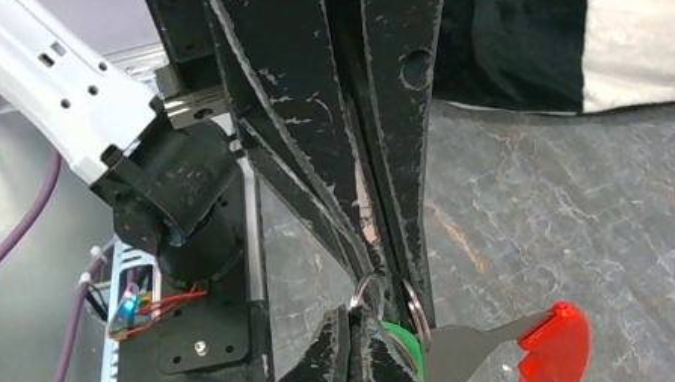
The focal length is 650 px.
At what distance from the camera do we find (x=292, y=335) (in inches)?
18.83

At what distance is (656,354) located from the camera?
41.8 centimetres

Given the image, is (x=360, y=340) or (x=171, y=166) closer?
(x=360, y=340)

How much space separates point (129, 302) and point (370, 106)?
1.383 feet

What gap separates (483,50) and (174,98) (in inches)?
16.30

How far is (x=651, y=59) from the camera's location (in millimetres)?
508

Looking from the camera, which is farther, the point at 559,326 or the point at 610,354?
the point at 610,354

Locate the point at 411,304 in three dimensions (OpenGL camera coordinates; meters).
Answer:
(0.020, -0.030, -0.172)

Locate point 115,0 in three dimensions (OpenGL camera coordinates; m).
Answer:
(-0.235, 0.200, -0.720)

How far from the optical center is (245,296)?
496 millimetres

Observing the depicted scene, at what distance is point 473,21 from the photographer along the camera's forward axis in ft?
1.83

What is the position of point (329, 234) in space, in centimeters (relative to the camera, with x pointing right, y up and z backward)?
(-0.2, -1.3, -18.4)

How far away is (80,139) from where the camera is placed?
40.1 cm

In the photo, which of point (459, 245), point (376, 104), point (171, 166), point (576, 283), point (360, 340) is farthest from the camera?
point (459, 245)

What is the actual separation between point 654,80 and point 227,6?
489mm

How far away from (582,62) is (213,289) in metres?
0.34

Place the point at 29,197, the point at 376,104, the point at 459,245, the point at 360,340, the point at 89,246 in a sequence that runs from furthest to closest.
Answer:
the point at 29,197, the point at 89,246, the point at 459,245, the point at 376,104, the point at 360,340

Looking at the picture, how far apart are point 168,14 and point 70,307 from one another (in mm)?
449

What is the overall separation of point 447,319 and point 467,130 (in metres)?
0.19

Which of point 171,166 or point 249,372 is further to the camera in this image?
point 249,372

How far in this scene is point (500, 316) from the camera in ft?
1.50

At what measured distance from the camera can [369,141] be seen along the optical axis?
0.15 m

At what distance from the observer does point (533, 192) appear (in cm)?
52.1
